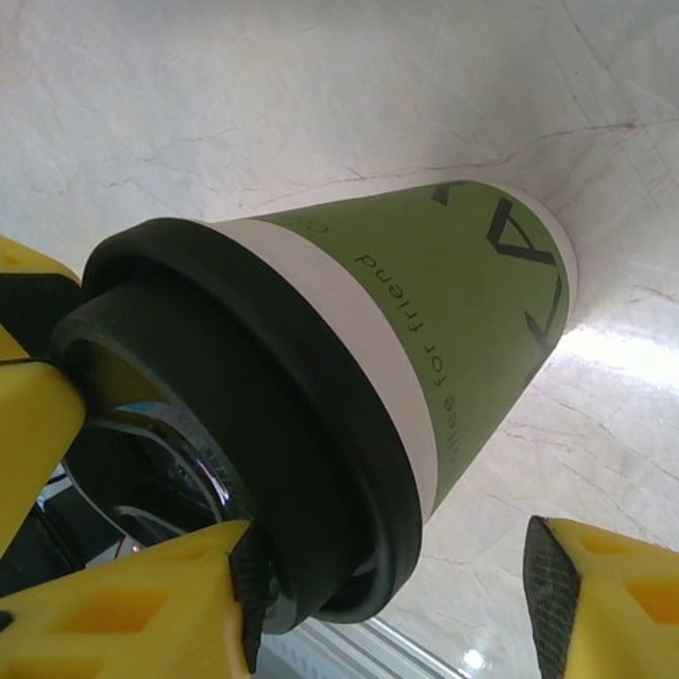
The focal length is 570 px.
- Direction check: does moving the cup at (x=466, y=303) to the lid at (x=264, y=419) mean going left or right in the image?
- left
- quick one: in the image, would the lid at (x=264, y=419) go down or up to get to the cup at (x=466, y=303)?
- up
